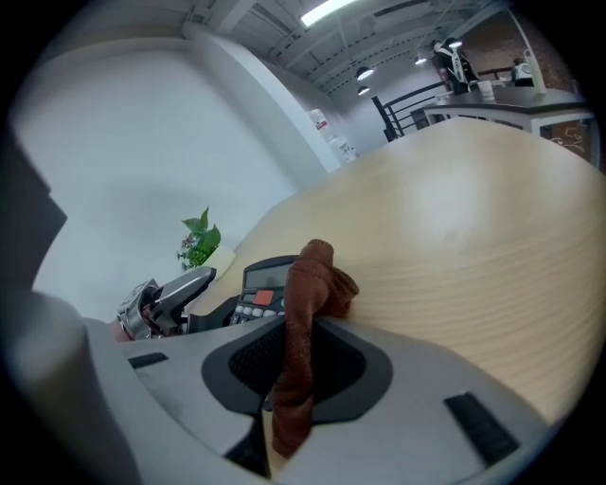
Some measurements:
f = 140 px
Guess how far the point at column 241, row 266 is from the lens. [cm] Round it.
The depth is 40 cm.

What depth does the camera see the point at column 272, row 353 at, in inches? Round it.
About 3 in from the camera.

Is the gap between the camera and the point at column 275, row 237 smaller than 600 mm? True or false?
true

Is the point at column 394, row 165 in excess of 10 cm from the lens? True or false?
true

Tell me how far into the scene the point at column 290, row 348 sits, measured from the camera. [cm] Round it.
Roughly 9 cm.

